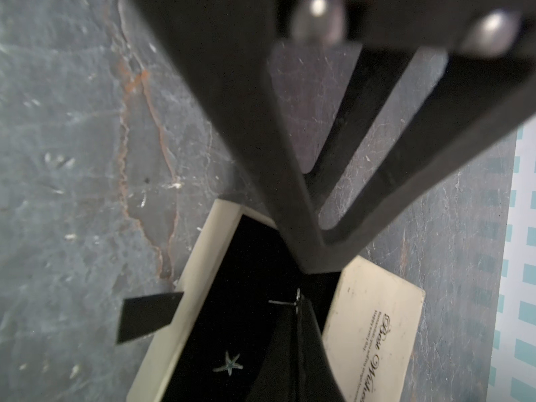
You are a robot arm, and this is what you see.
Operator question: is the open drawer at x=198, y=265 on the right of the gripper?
no
